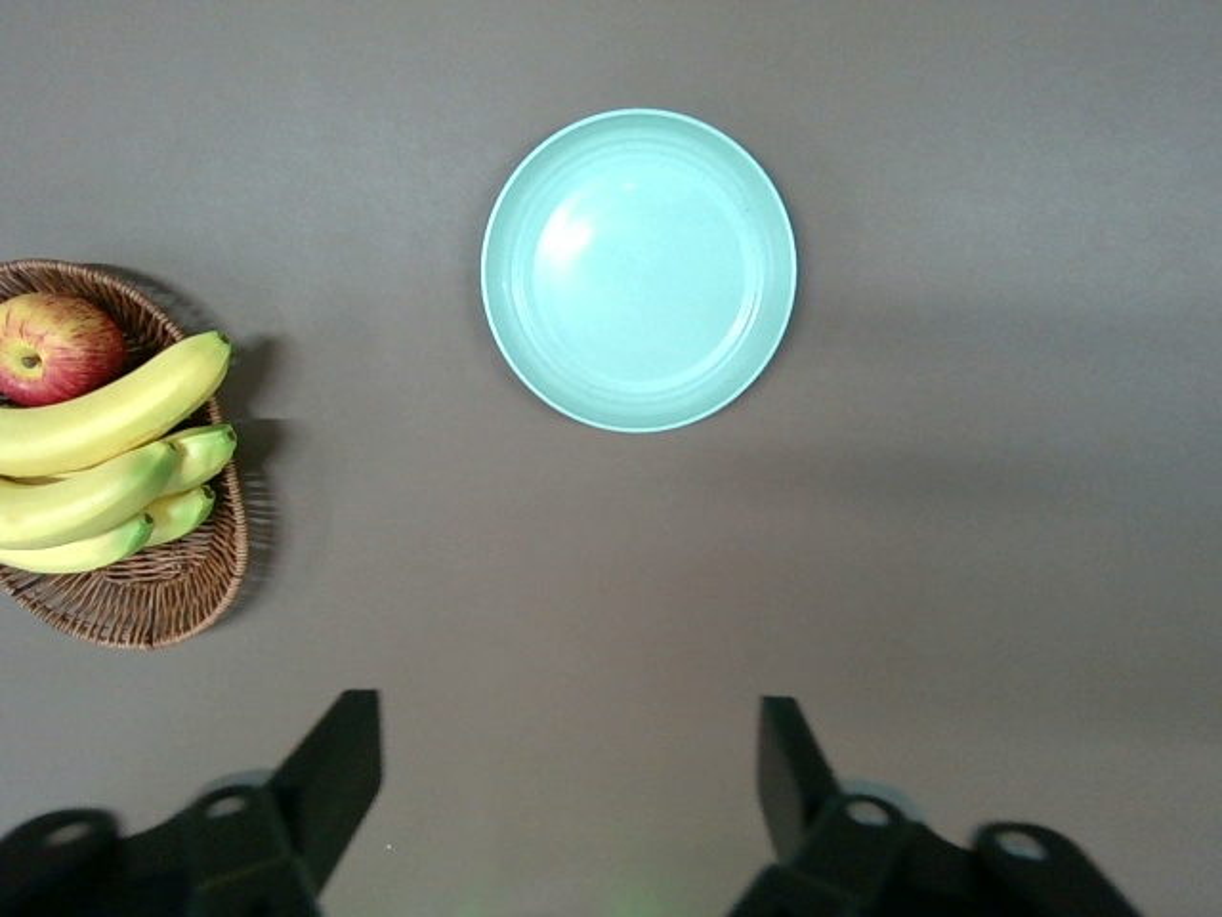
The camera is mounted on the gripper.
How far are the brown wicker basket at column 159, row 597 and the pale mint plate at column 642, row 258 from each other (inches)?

17.3 in

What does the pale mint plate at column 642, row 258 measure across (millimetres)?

198 mm

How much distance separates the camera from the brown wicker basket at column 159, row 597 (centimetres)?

55.9 cm

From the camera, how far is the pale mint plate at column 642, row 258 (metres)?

0.480 m

